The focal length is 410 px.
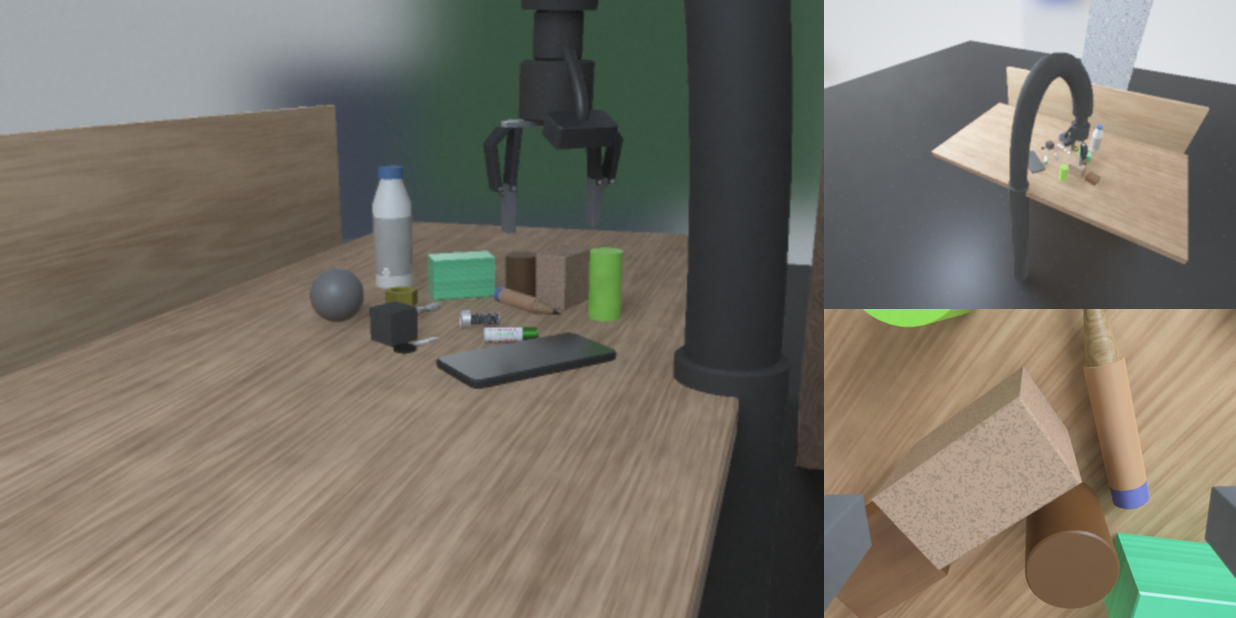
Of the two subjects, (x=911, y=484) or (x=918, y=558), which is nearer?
(x=911, y=484)

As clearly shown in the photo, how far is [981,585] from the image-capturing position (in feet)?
0.72

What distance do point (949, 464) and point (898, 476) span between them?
2.2cm

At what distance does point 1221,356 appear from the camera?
175 millimetres

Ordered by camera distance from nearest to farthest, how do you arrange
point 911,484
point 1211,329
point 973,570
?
point 911,484, point 1211,329, point 973,570

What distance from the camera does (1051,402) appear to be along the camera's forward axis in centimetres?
18.2

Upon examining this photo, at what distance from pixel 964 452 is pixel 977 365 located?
2.40 inches

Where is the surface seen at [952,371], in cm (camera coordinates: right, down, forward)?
(-3.4, -4.0, 17.7)

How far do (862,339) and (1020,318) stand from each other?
67 mm

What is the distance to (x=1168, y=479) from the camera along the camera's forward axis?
197mm

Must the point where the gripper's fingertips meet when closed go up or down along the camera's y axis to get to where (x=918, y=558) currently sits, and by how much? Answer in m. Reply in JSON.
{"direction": "down", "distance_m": 0.028}

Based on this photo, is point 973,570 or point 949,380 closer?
point 949,380

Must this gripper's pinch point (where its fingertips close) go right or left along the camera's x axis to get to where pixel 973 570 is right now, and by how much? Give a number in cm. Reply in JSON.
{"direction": "left", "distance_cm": 3.2}

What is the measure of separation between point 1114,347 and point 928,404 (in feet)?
0.28

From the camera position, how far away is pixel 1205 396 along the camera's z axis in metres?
0.18

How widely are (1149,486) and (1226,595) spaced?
0.06 meters

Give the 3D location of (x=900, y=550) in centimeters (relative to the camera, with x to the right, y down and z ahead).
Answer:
(-5.7, 3.8, 17.8)

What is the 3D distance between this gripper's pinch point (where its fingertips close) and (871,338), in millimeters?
116

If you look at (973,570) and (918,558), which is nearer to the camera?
(918,558)

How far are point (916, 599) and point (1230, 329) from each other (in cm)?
20.3

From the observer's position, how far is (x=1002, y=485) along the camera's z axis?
13.4 centimetres

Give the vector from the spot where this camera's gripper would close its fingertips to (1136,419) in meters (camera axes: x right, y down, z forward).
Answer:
(0.047, -0.034, 0.078)

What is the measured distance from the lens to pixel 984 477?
133 millimetres

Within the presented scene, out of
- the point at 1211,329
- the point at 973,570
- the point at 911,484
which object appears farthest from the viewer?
the point at 973,570

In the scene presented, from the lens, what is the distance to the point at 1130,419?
170 mm

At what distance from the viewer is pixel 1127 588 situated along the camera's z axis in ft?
0.59

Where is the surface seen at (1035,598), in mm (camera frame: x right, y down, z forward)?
(3, 74, 224)
